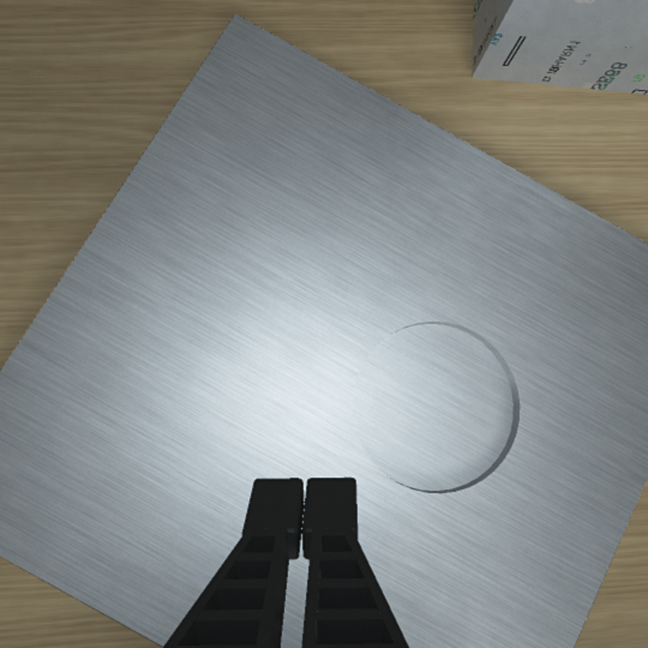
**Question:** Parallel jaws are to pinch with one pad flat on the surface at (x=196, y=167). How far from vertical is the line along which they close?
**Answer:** approximately 0 degrees

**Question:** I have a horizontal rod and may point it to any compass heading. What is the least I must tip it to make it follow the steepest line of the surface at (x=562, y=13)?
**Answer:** approximately 90 degrees

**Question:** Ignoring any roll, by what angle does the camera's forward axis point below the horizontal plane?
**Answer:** approximately 81 degrees

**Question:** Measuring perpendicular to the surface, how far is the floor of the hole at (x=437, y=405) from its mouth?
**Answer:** approximately 0.5 cm

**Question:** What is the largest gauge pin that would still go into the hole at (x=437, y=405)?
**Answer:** approximately 5.2 cm

